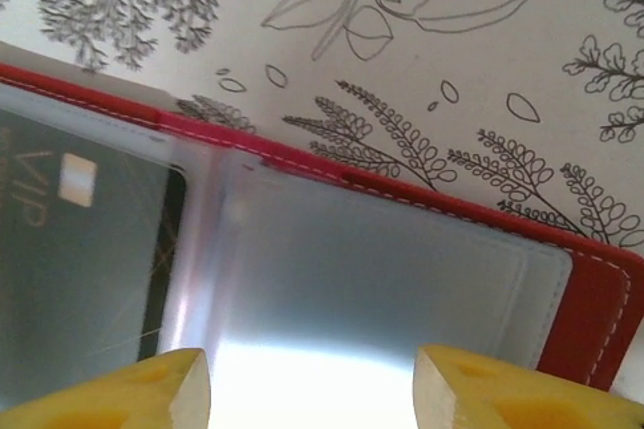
* **the card holder at pixel column 594, row 306 from gripper fingertips (m):** 0.054
